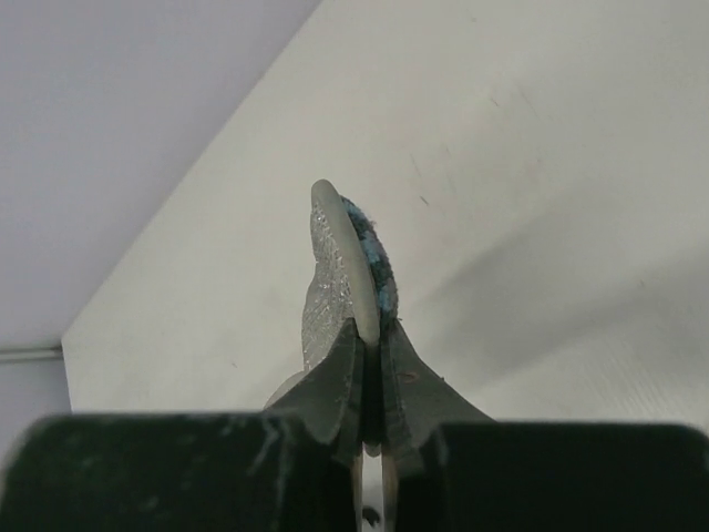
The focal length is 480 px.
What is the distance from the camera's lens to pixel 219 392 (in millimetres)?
608

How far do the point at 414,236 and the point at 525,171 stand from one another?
0.372ft

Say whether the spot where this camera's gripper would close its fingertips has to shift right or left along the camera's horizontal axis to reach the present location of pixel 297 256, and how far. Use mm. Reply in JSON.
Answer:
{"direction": "left", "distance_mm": 69}

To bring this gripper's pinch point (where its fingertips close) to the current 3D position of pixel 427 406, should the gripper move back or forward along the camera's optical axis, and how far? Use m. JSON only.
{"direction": "back", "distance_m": 0.069}

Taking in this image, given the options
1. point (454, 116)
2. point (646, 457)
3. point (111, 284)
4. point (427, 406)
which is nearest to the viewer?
point (646, 457)

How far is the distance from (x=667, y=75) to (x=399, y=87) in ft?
0.76

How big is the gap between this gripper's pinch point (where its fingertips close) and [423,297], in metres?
0.28

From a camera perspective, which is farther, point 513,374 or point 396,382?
point 513,374

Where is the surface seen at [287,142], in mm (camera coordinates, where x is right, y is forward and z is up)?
(-78, 570, 146)

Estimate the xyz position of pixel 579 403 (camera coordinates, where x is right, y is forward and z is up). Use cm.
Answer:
(16.0, 32.9, -9.8)

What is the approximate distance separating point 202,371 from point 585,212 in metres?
0.51

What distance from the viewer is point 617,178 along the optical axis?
0.33 m

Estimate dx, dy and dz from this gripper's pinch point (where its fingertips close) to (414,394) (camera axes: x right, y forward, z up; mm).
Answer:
(5, -64, -4)

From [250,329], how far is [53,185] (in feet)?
1.07

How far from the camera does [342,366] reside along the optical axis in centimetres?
10.2

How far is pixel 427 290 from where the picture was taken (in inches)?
16.62

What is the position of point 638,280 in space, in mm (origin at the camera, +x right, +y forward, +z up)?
(192, 312, -10)

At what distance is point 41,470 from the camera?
3.3 centimetres

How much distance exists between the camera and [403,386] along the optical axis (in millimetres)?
90

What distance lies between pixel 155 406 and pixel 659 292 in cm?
66.5

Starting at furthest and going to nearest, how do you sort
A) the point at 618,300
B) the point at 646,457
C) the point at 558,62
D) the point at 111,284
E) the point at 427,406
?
the point at 111,284, the point at 558,62, the point at 618,300, the point at 427,406, the point at 646,457

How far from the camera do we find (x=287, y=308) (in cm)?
54.0

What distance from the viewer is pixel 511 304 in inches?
14.55

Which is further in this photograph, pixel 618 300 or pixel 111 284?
pixel 111 284

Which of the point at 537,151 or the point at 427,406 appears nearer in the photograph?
the point at 427,406

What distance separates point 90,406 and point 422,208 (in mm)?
738

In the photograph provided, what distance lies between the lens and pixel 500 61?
397 mm
